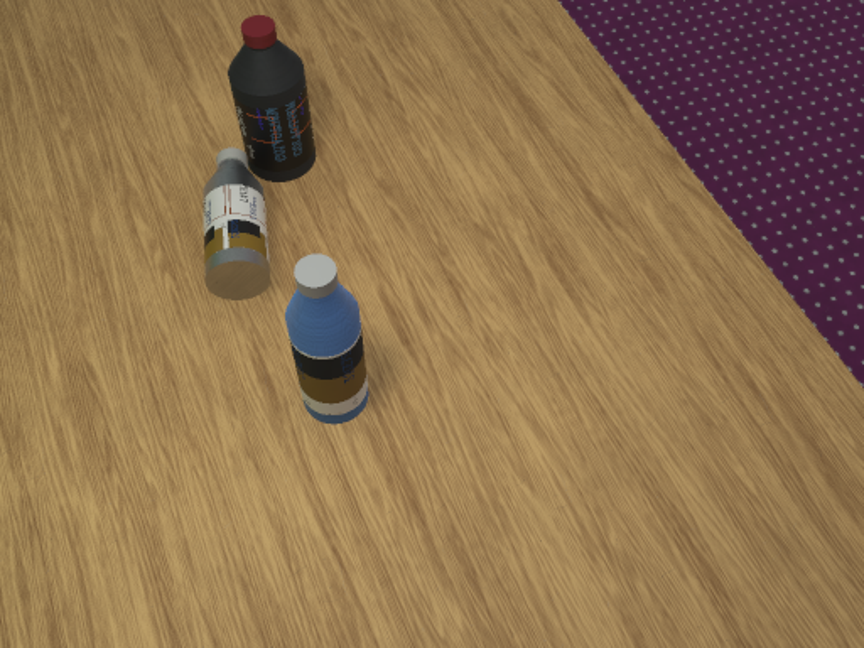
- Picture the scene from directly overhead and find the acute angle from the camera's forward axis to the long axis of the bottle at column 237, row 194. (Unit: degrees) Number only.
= 8
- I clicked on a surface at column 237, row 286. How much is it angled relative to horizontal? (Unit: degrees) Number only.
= 90
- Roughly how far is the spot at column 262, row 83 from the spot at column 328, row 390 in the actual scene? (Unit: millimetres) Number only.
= 295
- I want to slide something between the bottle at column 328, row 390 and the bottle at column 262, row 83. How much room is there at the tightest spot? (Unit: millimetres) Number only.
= 226
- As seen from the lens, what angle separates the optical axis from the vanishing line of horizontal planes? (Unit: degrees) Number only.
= 55
